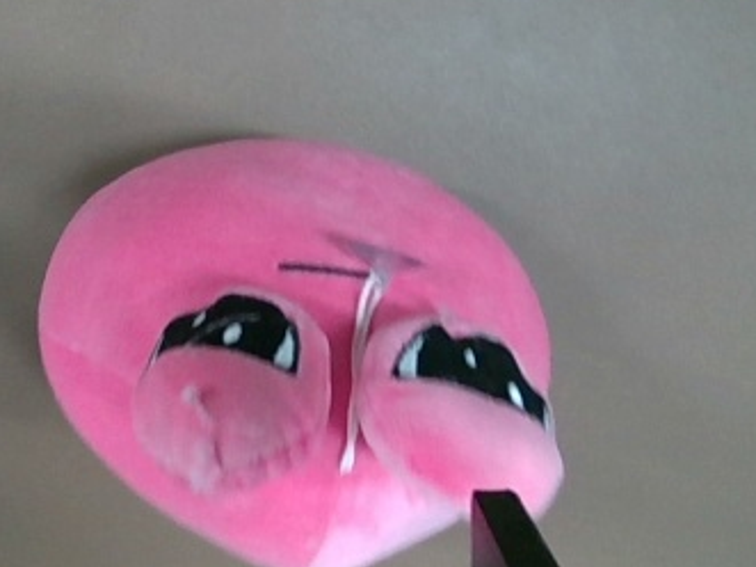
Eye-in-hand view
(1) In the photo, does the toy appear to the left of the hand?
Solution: Nope
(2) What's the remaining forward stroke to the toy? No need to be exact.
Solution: 88 millimetres
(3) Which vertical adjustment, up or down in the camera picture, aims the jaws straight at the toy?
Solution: Up
